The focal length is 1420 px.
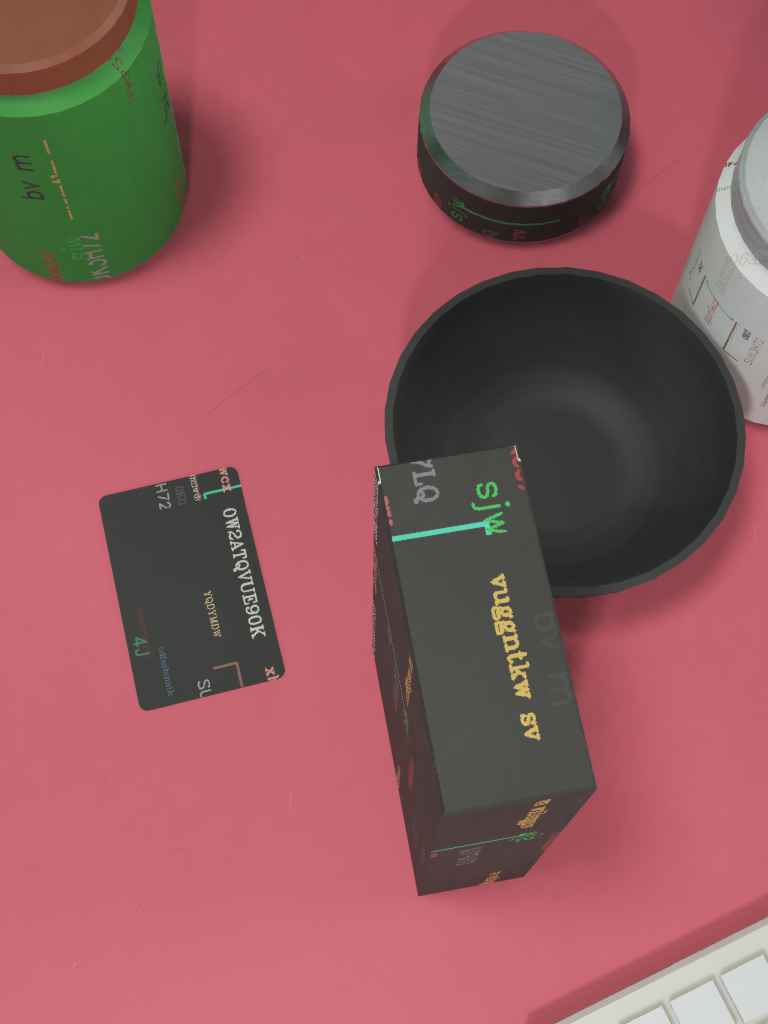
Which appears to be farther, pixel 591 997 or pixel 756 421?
pixel 756 421

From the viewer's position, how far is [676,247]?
0.585 metres

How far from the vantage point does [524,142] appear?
561 millimetres

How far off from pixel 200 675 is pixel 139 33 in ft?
0.738

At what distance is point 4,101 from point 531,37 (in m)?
0.224

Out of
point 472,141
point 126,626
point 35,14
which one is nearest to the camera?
point 35,14

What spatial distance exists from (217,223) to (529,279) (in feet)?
0.458

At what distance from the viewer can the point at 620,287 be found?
0.528m

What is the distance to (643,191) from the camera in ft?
1.951

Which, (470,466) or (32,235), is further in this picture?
(32,235)

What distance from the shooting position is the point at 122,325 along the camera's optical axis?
0.569m

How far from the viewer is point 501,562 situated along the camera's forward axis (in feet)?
1.162

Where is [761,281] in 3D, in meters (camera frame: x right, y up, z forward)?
(0.127, 0.078, 0.478)

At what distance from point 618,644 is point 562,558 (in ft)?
0.123

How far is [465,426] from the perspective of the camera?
0.547 m

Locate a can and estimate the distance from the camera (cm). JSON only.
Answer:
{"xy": [521, 136], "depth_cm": 56.2}

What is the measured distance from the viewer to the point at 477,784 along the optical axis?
0.334 meters

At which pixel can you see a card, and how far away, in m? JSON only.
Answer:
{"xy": [190, 589], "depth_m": 0.528}

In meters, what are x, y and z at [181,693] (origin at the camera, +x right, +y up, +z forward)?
(-0.073, -0.066, 0.514)
